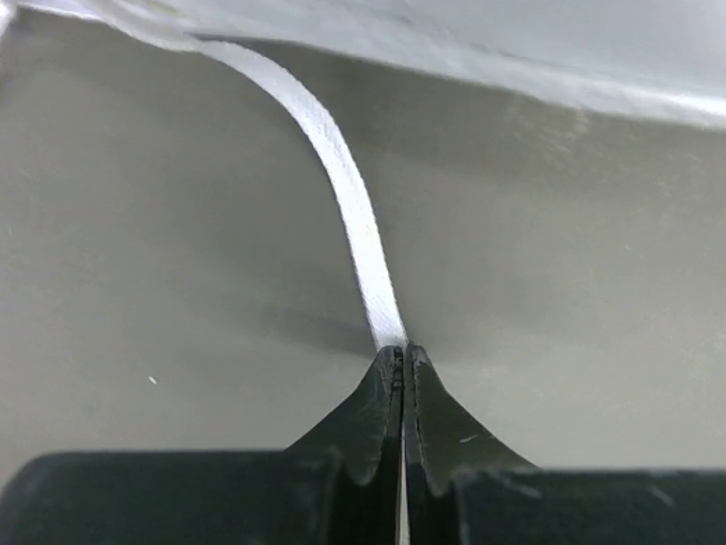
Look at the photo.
If I'm looking through this camera, how far away is pixel <568, 251>?
A. 6.4 cm B. 13.5 cm
Answer:
B.
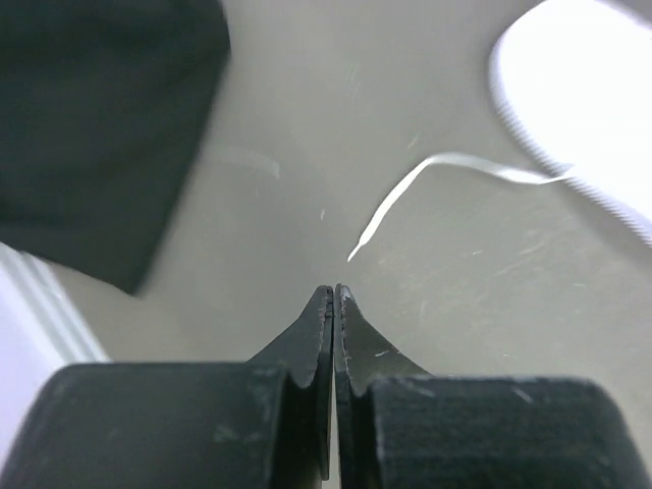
If I'm looking through this camera, how far away is pixel <623, 280>?
A. 34.2 cm B. 65.4 cm
Answer:
A.
